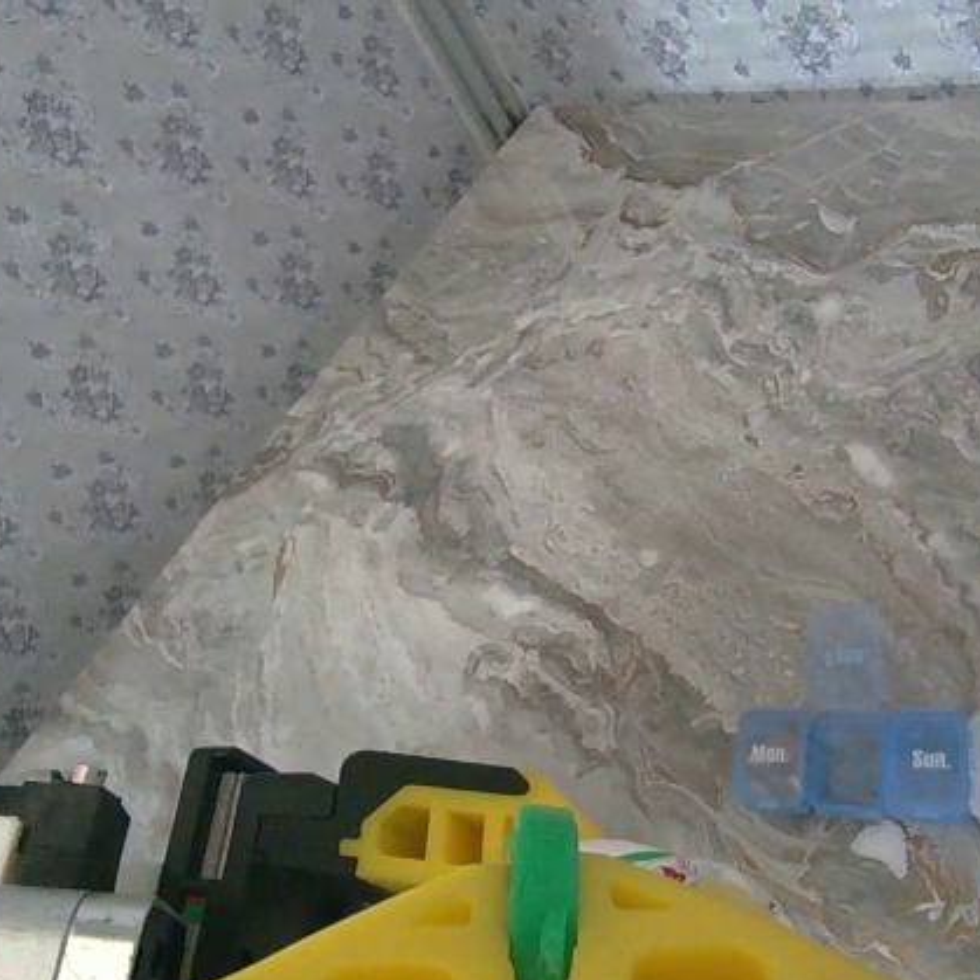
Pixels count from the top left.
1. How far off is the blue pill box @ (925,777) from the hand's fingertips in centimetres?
27.5 centimeters
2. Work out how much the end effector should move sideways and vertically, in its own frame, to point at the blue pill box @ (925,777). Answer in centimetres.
14.1 centimeters to the right / 13.7 centimeters down
